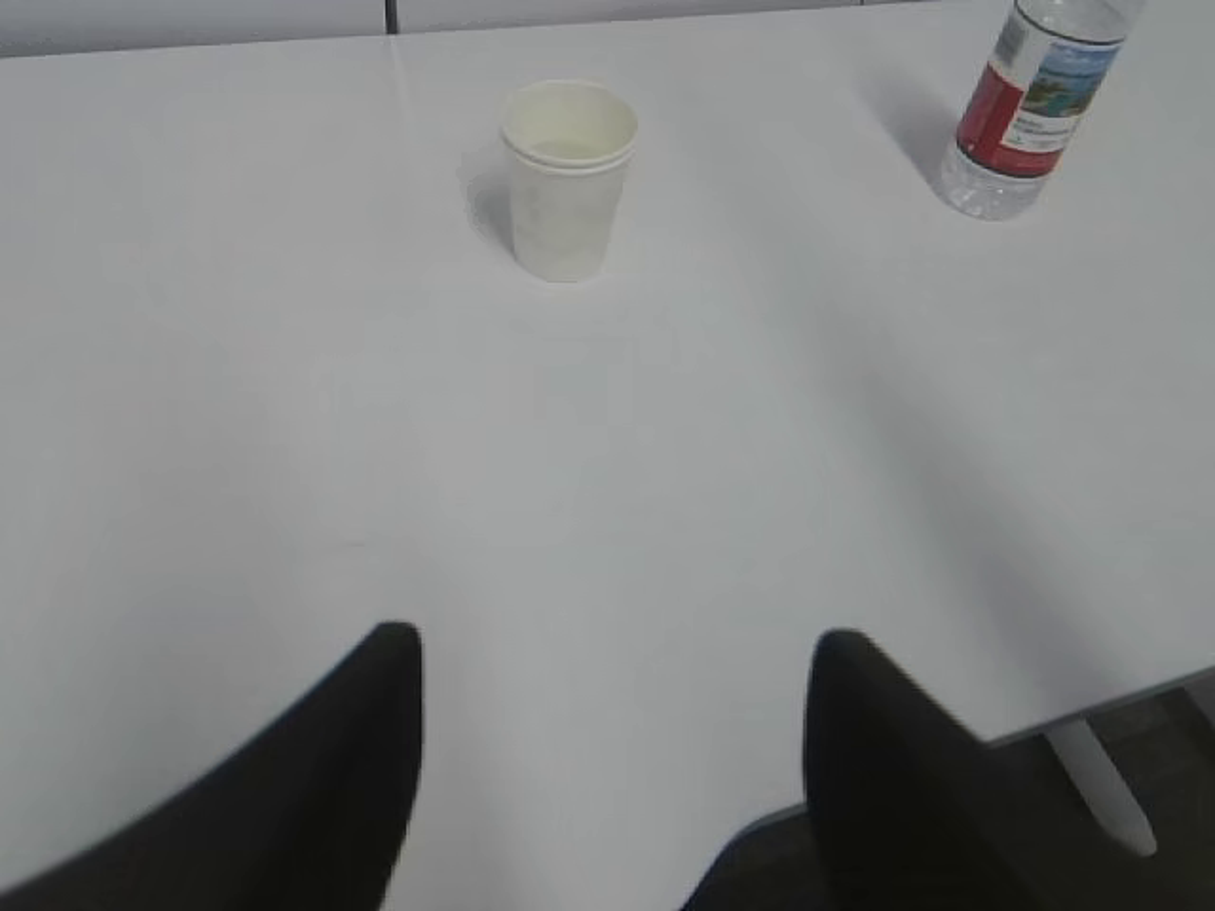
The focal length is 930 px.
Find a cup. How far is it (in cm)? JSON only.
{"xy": [566, 131], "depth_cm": 49.6}
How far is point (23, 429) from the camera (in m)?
0.409
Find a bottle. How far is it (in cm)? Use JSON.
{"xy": [1056, 46], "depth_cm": 49.8}
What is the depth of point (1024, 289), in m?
0.538
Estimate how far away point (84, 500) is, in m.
0.389
